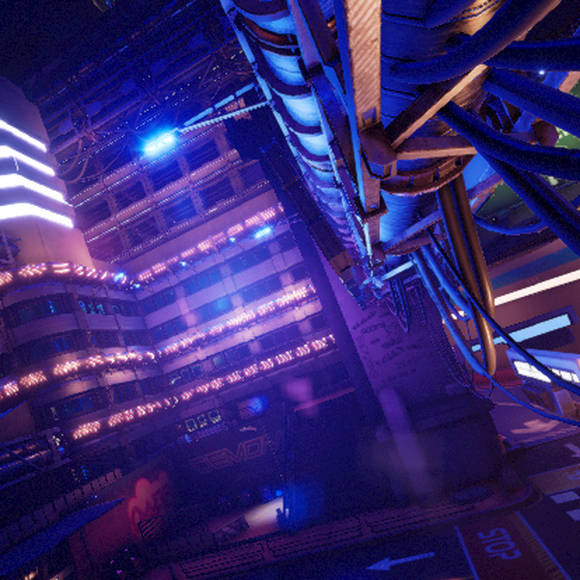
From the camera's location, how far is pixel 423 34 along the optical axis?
11.4 feet

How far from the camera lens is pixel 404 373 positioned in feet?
83.5

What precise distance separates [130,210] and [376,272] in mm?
44788

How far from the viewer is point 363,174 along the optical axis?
4.95m

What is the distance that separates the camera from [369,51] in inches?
116

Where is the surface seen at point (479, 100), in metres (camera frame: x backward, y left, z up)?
(-5.01, -1.84, 1.83)

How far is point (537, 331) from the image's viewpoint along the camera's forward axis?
2261cm

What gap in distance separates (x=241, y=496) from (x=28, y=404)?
1739 cm

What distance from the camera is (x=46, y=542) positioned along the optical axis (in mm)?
17294

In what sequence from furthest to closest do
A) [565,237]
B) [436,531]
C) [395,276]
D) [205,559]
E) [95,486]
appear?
[95,486] > [205,559] > [436,531] > [395,276] > [565,237]

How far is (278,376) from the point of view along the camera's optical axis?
39953 mm

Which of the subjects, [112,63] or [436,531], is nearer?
[436,531]

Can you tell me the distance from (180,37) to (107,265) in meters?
24.4

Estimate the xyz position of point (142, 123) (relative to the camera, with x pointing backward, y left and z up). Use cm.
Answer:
(-5281, 1733, 1877)

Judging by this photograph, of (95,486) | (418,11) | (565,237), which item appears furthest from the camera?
(95,486)

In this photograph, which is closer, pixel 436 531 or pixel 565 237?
pixel 565 237

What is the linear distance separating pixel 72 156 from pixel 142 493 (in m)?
39.0

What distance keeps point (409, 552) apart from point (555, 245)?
2605cm

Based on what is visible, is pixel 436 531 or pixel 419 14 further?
pixel 436 531

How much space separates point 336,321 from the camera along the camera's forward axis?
29.2 metres

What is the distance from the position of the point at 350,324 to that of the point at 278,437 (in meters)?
13.8

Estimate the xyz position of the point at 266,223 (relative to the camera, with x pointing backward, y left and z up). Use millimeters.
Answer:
(-41650, 2349, 5734)

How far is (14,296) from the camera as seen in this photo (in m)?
30.7
